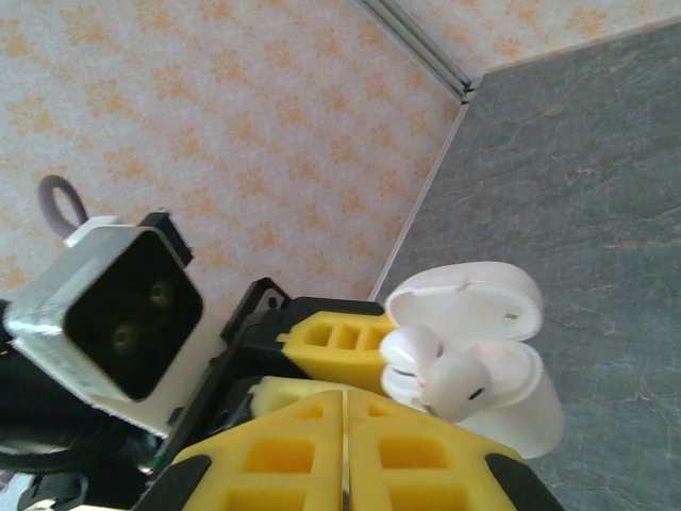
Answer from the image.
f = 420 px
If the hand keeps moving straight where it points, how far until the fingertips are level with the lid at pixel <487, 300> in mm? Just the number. 20
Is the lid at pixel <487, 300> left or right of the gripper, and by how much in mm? right: 36
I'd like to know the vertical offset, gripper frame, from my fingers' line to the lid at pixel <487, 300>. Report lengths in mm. up: 15
